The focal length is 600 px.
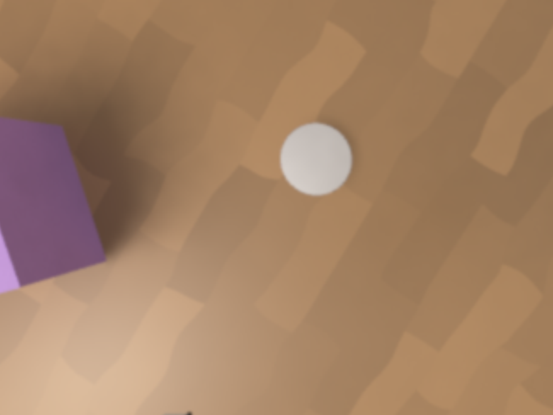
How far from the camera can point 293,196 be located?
0.712 feet

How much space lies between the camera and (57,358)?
0.238 meters

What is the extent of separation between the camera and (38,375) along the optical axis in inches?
9.45

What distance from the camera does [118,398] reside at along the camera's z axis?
0.770ft

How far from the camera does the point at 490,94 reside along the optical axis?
20.1 centimetres

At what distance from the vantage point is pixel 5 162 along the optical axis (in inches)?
7.71

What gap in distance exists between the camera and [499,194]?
202 millimetres

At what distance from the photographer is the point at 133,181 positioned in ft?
0.749

